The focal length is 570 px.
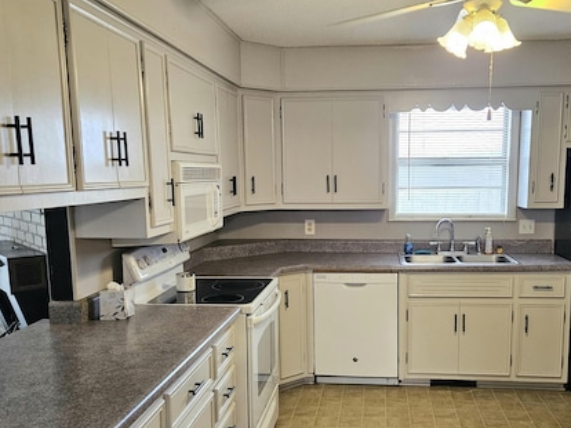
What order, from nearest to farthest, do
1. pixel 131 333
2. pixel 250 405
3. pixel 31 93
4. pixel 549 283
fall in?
pixel 31 93 → pixel 131 333 → pixel 250 405 → pixel 549 283

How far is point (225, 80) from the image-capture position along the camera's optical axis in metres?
3.72

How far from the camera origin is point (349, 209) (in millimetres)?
4245

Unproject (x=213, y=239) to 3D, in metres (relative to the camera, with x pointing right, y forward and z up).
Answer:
(-0.55, 4.38, -0.20)

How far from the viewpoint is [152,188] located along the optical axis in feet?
8.13

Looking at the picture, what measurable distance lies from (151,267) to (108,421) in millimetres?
1403

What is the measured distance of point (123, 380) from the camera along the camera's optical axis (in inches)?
68.8

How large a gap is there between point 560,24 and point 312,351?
2663 millimetres

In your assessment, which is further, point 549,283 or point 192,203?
point 549,283

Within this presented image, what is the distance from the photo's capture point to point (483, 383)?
3819 millimetres

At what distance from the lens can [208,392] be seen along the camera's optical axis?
7.43ft

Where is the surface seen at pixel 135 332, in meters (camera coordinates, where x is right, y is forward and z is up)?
(-0.59, 2.26, -0.47)

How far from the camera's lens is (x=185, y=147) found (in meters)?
2.90

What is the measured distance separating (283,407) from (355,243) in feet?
4.68

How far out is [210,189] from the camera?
10.4 ft

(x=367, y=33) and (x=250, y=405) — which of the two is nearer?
(x=250, y=405)

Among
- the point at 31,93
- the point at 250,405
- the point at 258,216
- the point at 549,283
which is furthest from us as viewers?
the point at 258,216

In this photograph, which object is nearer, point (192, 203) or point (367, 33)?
point (192, 203)

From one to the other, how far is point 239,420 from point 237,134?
79.5 inches

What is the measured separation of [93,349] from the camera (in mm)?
2044

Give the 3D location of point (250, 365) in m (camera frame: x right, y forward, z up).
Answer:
(-0.17, 2.78, -0.75)

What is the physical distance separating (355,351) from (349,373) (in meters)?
0.17

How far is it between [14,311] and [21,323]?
67mm
